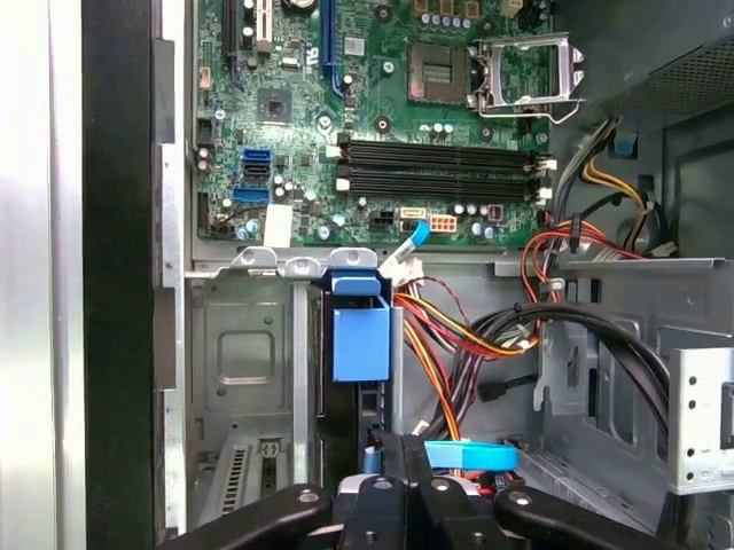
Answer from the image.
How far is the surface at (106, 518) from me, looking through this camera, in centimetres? 13.2 cm
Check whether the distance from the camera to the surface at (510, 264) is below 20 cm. no
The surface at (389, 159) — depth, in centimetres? 30.0 cm
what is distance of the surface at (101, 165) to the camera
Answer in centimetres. 13.0 cm
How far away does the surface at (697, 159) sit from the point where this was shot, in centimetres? 32.9 cm
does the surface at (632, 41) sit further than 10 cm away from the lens yes
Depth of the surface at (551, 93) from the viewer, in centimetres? 31.4 cm
